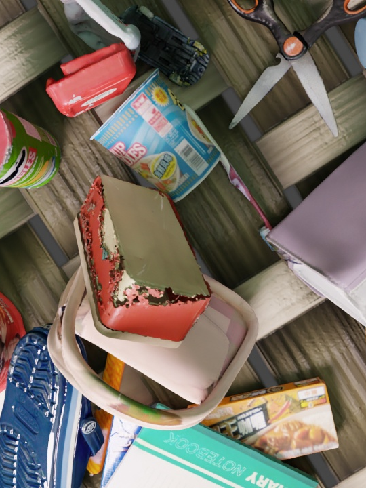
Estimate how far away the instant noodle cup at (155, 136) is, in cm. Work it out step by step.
Edge pixels: (122, 102), (204, 180)
True span across the line of sight ≈ 11.5 cm
Span in pixels = √((204 - 122)² + (180 - 102)²) = 113 px
Focal length ≈ 620 px
Distance from the camera = focal length × true span / span in pixels = 620 × 11.5 / 113 = 63.1 cm
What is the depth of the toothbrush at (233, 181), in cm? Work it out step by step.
Edge pixels: (189, 106), (275, 251)
True span across the line of sight ≈ 18.2 cm
Span in pixels = √((275 - 189)² + (251 - 106)²) = 169 px
Distance from the camera = focal length × true span / span in pixels = 620 × 18.2 / 169 = 66.8 cm
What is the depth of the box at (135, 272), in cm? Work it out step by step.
Edge pixels: (125, 181), (160, 346)
True span across the line of sight ≈ 15.2 cm
Span in pixels = √((160 - 125)² + (346 - 181)²) = 169 px
Distance from the camera = focal length × true span / span in pixels = 620 × 15.2 / 169 = 55.8 cm
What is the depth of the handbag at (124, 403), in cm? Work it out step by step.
Edge pixels: (48, 340), (256, 340)
True span across the line of sight ≈ 19.2 cm
Span in pixels = 256 - 48 = 208 px
Distance from the camera = focal length × true span / span in pixels = 620 × 19.2 / 208 = 57.2 cm
